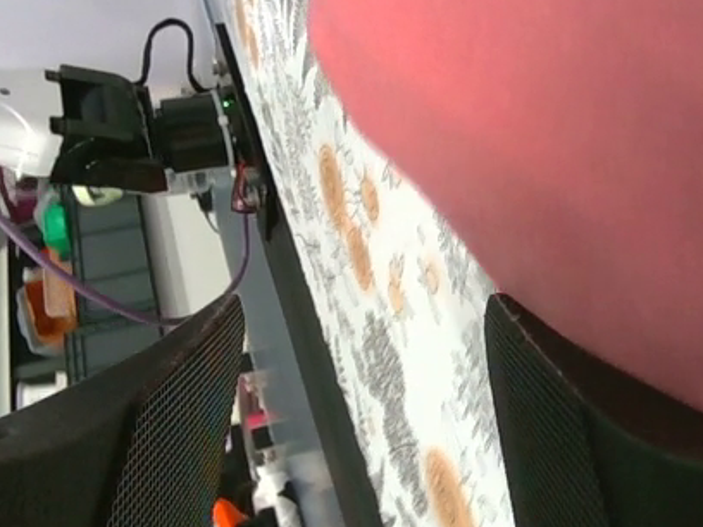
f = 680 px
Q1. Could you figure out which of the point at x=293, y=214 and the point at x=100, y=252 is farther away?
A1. The point at x=100, y=252 is the farther one.

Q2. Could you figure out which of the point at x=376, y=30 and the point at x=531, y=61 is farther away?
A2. The point at x=376, y=30 is the farther one.

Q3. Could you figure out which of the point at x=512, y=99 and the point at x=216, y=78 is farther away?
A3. The point at x=216, y=78 is the farther one.

